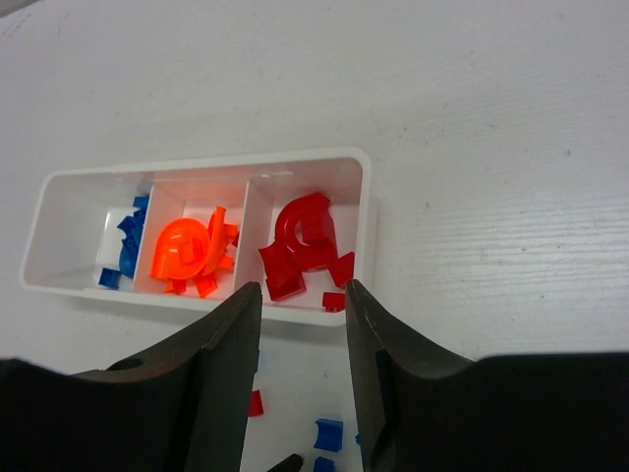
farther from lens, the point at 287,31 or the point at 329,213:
the point at 287,31
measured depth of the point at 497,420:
31 millimetres
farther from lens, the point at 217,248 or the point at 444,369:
the point at 217,248
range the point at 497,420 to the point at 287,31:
367 millimetres
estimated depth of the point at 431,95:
273 millimetres
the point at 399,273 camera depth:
253 millimetres
